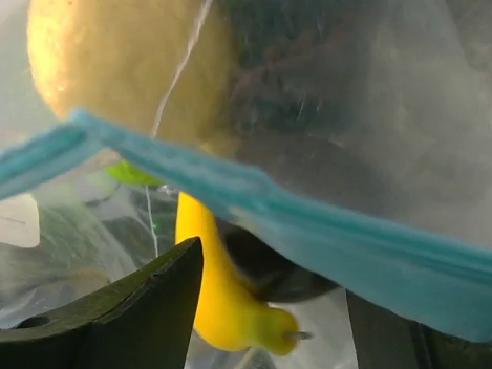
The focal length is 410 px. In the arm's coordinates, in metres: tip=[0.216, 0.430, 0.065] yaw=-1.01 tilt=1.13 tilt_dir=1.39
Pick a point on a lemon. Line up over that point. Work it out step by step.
Lemon: at (121, 48)
Going straight down, the gripper lands at: (370, 228)
Offset right in the image ~ -0.030 m
Offset up in the image ~ 0.070 m
Image right, in the arm's axes = (cos(yaw), sin(yaw)) = (cos(-1.01), sin(-1.01)) = (0.532, -0.847)
Image up, in the arm's axes = (-sin(yaw), cos(yaw)) = (0.847, 0.532)
Move = offset right * image right + offset up * image up = -0.030 * (0.532, -0.847) + 0.070 * (0.847, 0.532) = (0.043, 0.063) m
Target = tip + move = (0.216, 0.430) + (0.043, 0.063) = (0.259, 0.493) m
Length of the move = sqrt(0.043**2 + 0.063**2) = 0.076 m
Lined up before the move (within 0.02 m)? 0.076 >= 0.02, so no
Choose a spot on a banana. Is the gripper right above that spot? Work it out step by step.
Banana: at (217, 289)
Going straight down, the gripper lands at: (370, 228)
Offset right in the image ~ -0.024 m
Offset up in the image ~ -0.023 m
Image right, in the arm's axes = (cos(yaw), sin(yaw)) = (cos(-1.01), sin(-1.01)) = (0.532, -0.847)
Image up, in the arm's axes = (-sin(yaw), cos(yaw)) = (0.847, 0.532)
Move = offset right * image right + offset up * image up = -0.024 * (0.532, -0.847) + (-0.023) * (0.847, 0.532) = (-0.032, 0.008) m
Target = tip + move = (0.216, 0.430) + (-0.032, 0.008) = (0.184, 0.438) m
Length of the move = sqrt((-0.032)**2 + 0.008**2) = 0.033 m
Lined up (within 0.02 m)? 0.033 >= 0.02, so no
